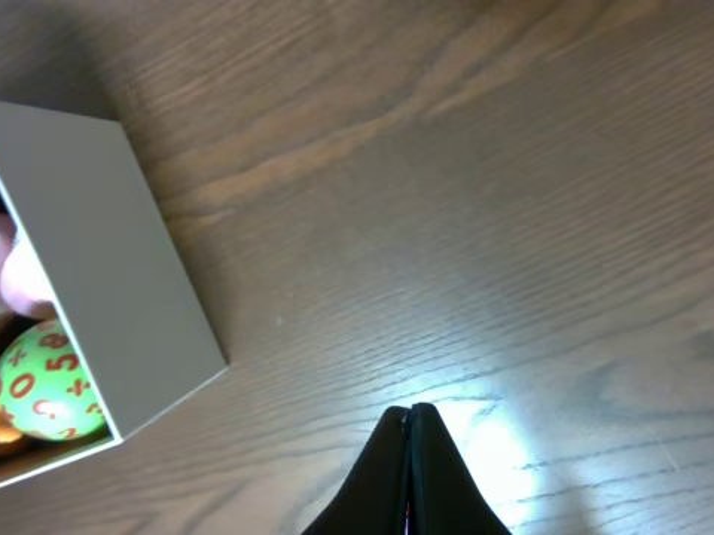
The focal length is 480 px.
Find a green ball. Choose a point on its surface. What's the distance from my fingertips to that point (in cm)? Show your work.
Where the fingertips would meet: at (406, 442), depth ≈ 9.5 cm
Green ball: at (46, 396), depth ≈ 24.9 cm
Ahead = object depth - fingertip depth = 24.9 - 9.5 = 15.4 cm
Right of the fingertips ≈ -18.8 cm
Down from the fingertips ≈ 3.3 cm
Distance = √(ahead² + right² + down²) = √(15.4² + (-18.8)² + 3.3²) = 24.5 cm
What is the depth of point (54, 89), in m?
0.330
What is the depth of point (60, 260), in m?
0.247
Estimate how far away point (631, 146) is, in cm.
27.2
